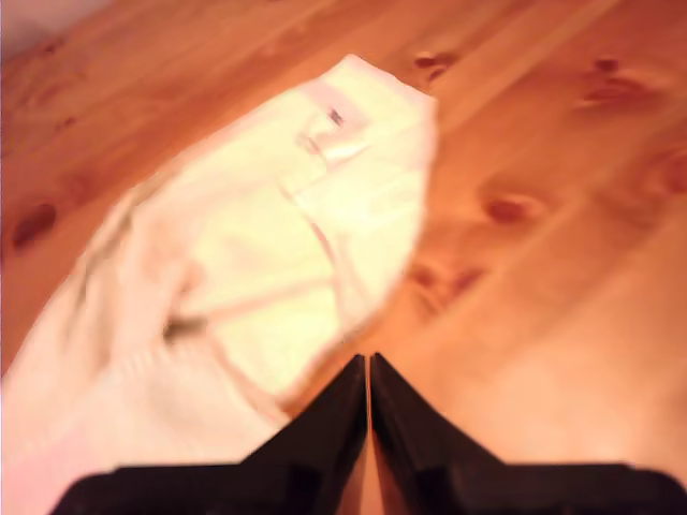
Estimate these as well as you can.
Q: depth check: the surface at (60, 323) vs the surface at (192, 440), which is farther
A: surface at (60, 323)
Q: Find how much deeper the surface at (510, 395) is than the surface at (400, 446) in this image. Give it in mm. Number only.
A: 160
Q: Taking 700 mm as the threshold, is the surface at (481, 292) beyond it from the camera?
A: no
